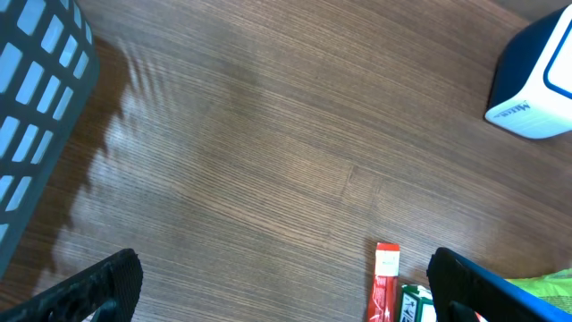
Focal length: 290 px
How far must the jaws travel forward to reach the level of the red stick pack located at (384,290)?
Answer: 14.0 cm
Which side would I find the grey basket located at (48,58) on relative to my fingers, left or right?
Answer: left
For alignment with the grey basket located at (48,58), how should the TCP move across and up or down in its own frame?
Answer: 15.7 cm left / 5.0 cm up
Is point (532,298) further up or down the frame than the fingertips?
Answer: down
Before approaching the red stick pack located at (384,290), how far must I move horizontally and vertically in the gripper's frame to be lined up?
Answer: 10.2 cm right / 17.9 cm down
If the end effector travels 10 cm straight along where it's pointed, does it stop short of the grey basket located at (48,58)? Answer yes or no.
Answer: yes
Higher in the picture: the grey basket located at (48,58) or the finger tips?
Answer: the grey basket located at (48,58)
